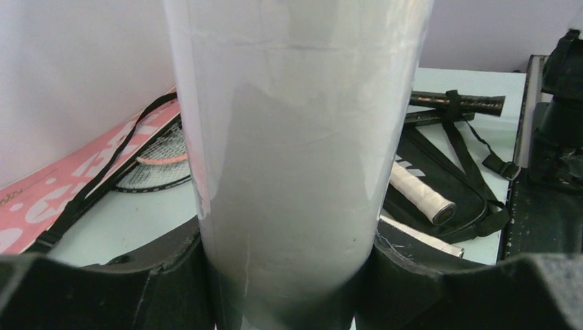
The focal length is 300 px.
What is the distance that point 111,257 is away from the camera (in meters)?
0.386

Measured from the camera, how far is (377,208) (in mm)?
79

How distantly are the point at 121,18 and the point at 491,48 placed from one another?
2.639 ft

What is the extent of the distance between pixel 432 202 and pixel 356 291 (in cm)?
26.6

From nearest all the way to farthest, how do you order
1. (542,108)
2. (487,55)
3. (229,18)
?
(229,18)
(542,108)
(487,55)

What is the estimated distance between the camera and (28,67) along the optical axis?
0.523 m

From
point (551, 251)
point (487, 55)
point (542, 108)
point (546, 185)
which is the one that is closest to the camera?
point (551, 251)

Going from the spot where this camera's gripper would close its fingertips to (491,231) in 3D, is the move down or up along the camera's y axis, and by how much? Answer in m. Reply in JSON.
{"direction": "down", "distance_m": 0.051}

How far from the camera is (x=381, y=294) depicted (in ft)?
0.260

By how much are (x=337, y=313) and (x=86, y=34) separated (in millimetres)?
719

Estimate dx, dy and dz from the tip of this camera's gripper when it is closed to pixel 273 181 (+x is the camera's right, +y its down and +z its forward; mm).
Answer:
(-2, -14, -86)

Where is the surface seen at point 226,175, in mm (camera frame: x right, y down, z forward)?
(-15, 2, 66)

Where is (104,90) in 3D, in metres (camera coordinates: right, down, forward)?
(-0.409, -0.162, 0.632)

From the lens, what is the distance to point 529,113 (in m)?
0.457

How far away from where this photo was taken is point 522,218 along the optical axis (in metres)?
0.321

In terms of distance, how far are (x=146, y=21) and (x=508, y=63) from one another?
2.674 feet

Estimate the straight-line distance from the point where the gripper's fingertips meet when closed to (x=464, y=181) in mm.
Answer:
307

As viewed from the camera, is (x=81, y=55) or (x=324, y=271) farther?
(x=81, y=55)

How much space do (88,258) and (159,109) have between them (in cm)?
36.6

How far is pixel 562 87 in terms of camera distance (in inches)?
12.87

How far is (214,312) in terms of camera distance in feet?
0.324

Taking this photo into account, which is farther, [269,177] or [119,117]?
[119,117]

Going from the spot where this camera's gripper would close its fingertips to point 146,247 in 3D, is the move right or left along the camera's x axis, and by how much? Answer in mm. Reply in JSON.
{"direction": "left", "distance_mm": 39}

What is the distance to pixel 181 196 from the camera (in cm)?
45.7

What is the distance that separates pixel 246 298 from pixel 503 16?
756 millimetres

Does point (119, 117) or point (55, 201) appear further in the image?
point (119, 117)

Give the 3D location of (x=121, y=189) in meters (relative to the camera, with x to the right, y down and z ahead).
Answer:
(-0.288, 0.040, 0.491)
